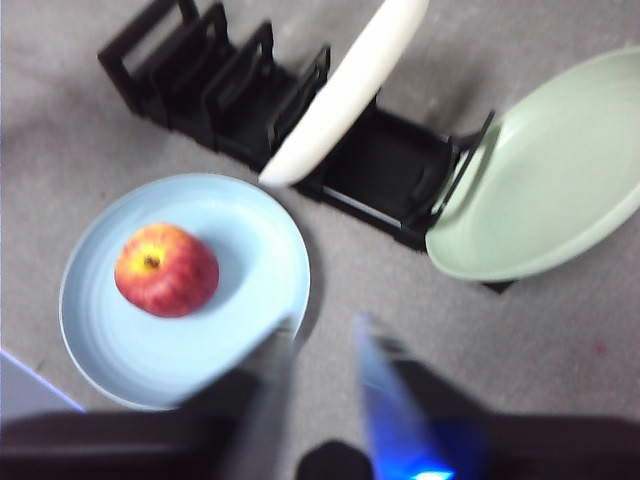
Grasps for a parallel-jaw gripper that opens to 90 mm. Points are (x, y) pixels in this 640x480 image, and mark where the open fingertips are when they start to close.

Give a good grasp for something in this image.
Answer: [[124, 318], [214, 236]]

